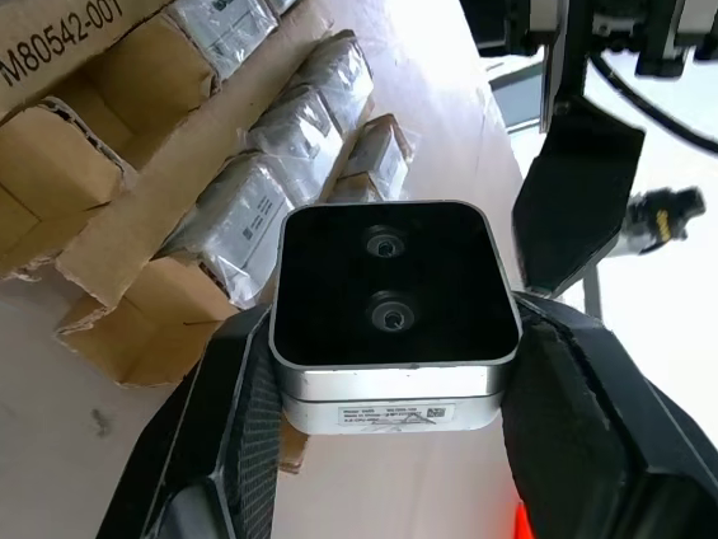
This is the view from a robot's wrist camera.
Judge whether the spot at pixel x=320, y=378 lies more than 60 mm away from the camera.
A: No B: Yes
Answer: B
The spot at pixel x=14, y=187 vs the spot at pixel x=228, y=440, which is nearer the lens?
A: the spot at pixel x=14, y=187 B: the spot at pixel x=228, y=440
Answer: B
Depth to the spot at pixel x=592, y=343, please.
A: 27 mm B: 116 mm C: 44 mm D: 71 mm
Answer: D
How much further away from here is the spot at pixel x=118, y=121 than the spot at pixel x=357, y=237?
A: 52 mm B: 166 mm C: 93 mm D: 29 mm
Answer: A
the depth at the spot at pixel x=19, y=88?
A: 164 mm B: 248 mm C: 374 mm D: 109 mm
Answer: D
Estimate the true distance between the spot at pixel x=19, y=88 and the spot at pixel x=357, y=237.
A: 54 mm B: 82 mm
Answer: B
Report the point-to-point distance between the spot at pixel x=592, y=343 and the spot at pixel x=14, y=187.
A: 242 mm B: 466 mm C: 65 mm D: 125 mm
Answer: D
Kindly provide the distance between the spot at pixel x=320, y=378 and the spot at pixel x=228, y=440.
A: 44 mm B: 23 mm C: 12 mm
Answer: B
